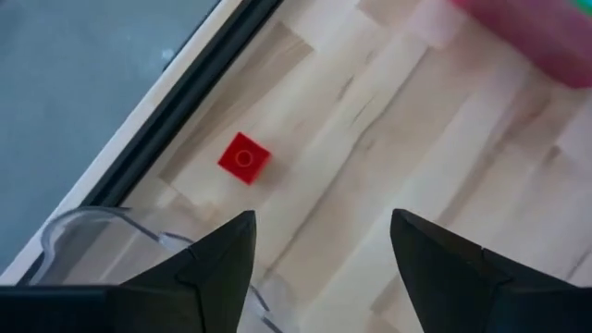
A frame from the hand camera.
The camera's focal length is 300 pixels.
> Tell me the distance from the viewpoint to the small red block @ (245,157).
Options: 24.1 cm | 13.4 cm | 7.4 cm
24.1 cm
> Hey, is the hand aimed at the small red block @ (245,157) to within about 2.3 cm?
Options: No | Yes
No
